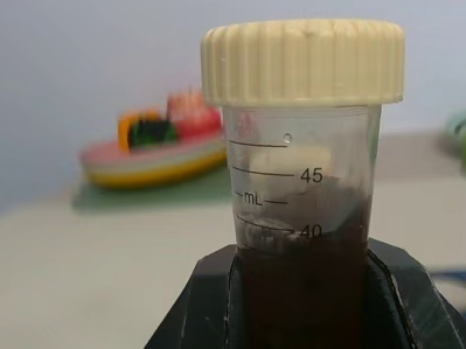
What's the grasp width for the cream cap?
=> 0.012 m.
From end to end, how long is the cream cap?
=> 0.032 m.
